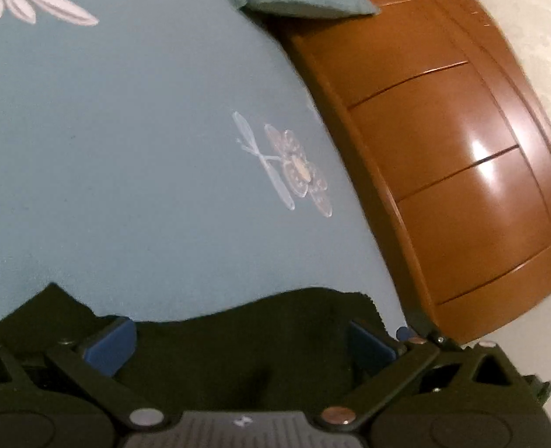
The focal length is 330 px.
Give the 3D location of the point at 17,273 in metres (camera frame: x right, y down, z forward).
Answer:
(-0.105, 0.019, 0.102)

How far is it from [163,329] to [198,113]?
21.0 centimetres

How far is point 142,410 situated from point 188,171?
0.655ft

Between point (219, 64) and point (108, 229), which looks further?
point (219, 64)

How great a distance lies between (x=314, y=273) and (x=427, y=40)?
76.8 centimetres

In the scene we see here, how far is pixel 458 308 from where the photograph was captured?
666 millimetres

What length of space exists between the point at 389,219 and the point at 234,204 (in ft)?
1.717

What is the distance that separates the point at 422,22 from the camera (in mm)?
727

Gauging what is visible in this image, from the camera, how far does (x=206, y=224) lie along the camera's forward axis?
9.08 inches

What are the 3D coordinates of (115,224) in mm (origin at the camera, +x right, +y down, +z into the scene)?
(-86, -1, 160)

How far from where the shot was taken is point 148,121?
221mm

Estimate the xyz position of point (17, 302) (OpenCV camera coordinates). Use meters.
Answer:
(-0.102, 0.030, 0.096)

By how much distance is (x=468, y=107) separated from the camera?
0.681 metres

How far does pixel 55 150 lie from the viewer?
0.463 ft

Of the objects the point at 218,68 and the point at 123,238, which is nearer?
the point at 123,238

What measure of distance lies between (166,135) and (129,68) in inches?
2.71

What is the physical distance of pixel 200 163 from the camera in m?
0.258

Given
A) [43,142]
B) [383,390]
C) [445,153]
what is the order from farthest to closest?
[445,153] → [43,142] → [383,390]

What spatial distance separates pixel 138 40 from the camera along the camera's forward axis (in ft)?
0.827

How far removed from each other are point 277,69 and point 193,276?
23.18 inches

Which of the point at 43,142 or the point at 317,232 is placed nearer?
the point at 43,142

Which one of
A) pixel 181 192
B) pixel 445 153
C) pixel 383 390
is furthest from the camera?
pixel 445 153

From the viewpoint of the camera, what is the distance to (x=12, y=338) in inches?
3.41
